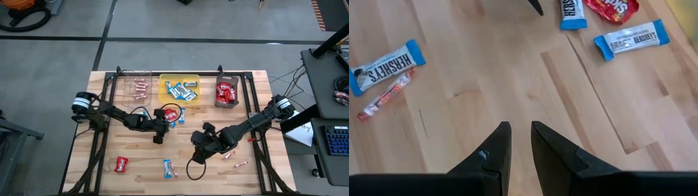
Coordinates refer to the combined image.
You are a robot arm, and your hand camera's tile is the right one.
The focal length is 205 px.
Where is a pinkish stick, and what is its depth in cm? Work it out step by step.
Position in the image: (385, 98)
Edge pixels: (360, 120), (414, 69)
Apparent span = sqrt((414 - 360)**2 + (120 - 69)**2) = 74 px
True span ~ 8.6 cm
Distance = focal length * true span / apparent span = 205 * 8.6 / 74 = 23.8 cm
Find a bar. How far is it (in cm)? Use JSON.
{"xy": [382, 68], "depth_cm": 24.2}
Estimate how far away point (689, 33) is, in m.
0.266
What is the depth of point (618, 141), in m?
0.242
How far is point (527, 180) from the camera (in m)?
0.231
